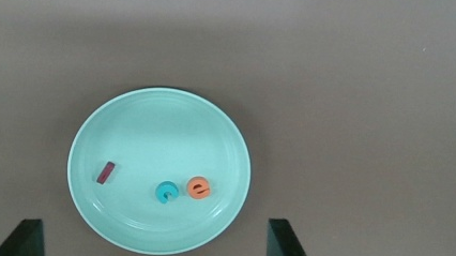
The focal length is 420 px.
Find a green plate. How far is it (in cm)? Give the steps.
Pixel: (161, 134)
Edges: (67, 171), (249, 171)
Apparent size = 249 - 67 = 182 px
Real size: about 19.6 cm
Depth = focal length * real size / apparent size = 420 * 19.6 / 182 = 45.2 cm
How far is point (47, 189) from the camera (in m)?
0.474
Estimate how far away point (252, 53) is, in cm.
44.5
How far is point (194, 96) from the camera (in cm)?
43.2
